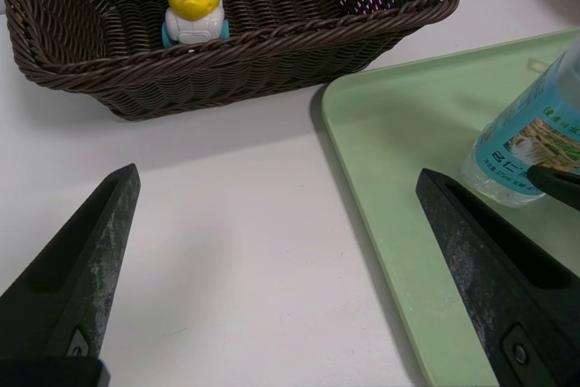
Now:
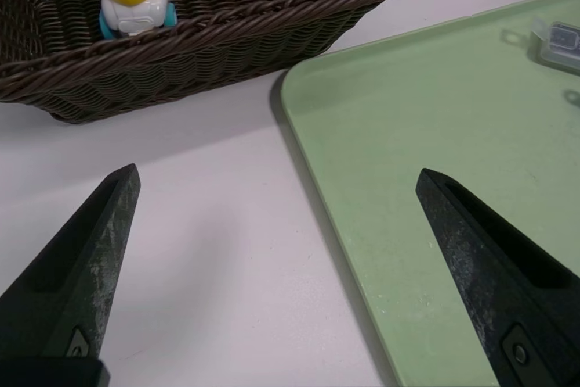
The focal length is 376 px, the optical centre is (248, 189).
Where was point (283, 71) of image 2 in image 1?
[323, 85]
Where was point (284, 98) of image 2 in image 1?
[324, 109]
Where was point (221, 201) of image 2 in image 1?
[262, 199]
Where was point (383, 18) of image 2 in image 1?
[417, 43]
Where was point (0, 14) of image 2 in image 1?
[75, 19]
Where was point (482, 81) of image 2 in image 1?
[509, 104]
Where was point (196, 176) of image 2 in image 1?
[240, 174]
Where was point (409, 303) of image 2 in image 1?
[436, 303]
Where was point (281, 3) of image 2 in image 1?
[333, 22]
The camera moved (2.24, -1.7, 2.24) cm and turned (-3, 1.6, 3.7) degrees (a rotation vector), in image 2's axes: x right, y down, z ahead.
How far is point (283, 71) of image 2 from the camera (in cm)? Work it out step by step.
Match in image 1: (323, 85)
Lens distortion: small
With the camera's turn undone = (323, 85) rotated by (3, -1.6, -3.7) degrees = (306, 60)
Disparity in x = 306 − 283 = 23 px
Pixels from centre = 306 − 248 = 58 px
Depth = (focal length × move right − pixels from centre × move ahead) / disparity = (376 × 2.24 − 58 × 2.24) / 23 = (842.24 − 129.92) / 23 = 712.32 / 23 = 31.0 cm
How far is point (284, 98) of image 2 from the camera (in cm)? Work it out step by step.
Match in image 1: (324, 109)
Lens distortion: small
With the camera's turn undone = (324, 109) rotated by (3, -1.6, -3.7) degrees = (308, 84)
Disparity in x = 308 − 284 = 24 px
Pixels from centre = 308 − 248 = 60 px
Depth = (focal length × move right − pixels from centre × move ahead) / disparity = (376 × 2.24 − 60 × 2.24) / 24 = (842.24 − 134.4) / 24 = 707.84 / 24 = 29.5 cm
